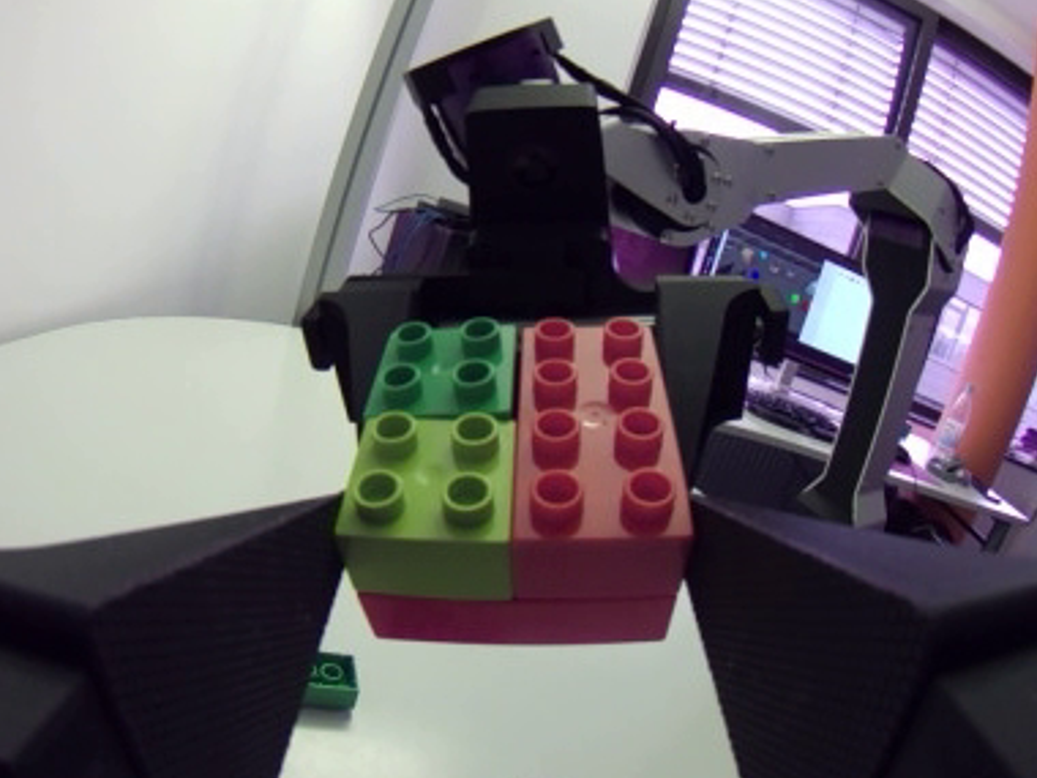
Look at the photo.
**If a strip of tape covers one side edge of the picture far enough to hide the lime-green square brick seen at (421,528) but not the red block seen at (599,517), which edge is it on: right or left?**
left

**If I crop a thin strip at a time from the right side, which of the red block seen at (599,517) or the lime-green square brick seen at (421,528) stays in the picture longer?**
the lime-green square brick

